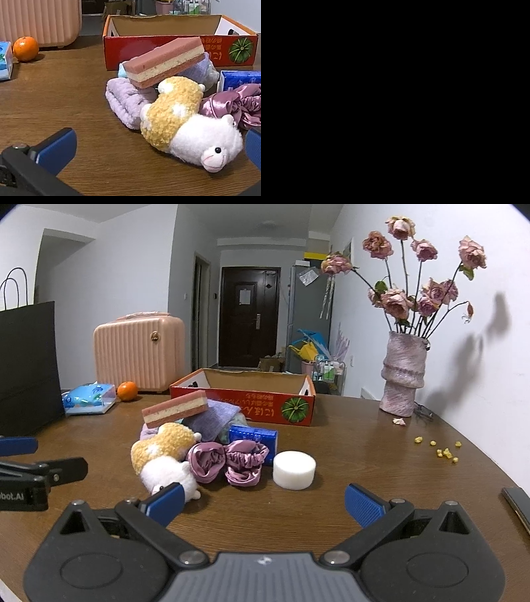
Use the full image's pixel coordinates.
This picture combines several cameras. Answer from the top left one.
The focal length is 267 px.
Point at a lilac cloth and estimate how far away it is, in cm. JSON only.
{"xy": [124, 101], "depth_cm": 34.3}
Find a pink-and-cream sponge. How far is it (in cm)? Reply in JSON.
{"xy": [167, 67], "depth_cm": 33.7}
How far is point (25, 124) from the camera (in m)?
0.340
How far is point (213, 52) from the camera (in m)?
0.547
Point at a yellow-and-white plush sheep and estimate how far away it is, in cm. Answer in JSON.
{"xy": [188, 124], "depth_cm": 28.0}
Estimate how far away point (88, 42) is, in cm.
70.6
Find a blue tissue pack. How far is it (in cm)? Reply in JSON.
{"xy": [243, 79], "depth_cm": 38.4}
